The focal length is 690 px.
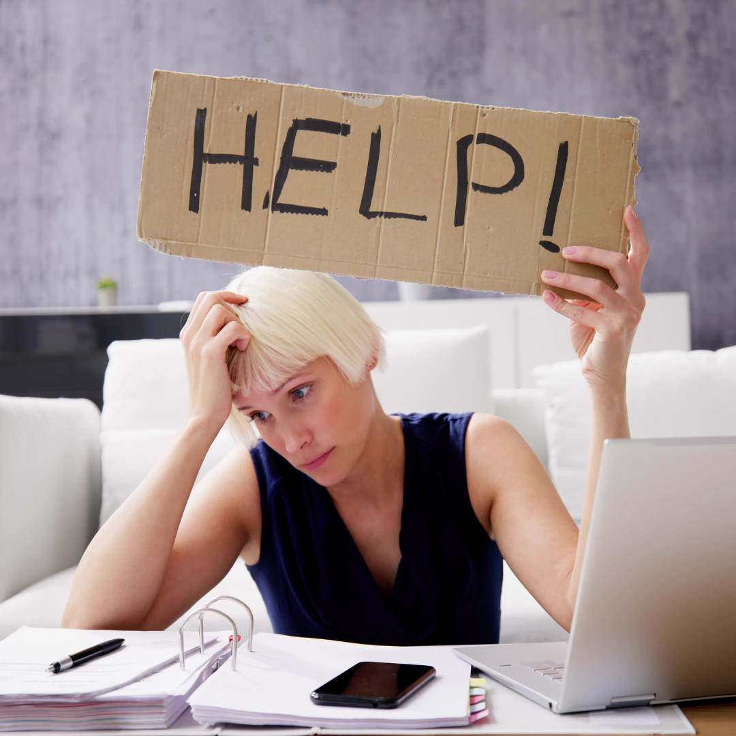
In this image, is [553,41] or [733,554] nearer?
[733,554]

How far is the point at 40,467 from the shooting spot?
64.3 inches

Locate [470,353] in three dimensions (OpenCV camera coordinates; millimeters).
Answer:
(288, -41, 1944)

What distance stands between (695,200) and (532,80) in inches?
36.3

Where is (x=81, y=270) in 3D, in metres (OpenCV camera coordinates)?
(-1.39, -0.47, 3.36)

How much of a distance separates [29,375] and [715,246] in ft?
9.67

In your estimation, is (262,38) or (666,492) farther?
(262,38)

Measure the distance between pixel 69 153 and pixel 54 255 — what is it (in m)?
0.50

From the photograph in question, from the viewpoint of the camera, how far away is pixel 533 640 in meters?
1.47

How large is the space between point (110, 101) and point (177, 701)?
3.36 meters

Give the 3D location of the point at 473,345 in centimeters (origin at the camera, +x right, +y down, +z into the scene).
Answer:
(30, -6, 196)

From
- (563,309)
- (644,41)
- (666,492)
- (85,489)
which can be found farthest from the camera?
(644,41)

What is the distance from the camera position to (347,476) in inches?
41.7

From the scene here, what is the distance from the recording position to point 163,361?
6.45 ft

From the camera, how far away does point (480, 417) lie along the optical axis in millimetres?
1135

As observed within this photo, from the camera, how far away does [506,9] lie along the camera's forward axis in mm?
3199

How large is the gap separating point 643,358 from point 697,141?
179 centimetres

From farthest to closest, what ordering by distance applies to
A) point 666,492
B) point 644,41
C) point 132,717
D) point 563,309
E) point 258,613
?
point 644,41
point 258,613
point 563,309
point 132,717
point 666,492

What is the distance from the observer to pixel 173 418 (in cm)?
194

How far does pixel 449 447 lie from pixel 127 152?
9.34 ft

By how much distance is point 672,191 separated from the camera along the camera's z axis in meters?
3.14

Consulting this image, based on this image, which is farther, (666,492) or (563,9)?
(563,9)

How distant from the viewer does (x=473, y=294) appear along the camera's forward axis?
129 inches
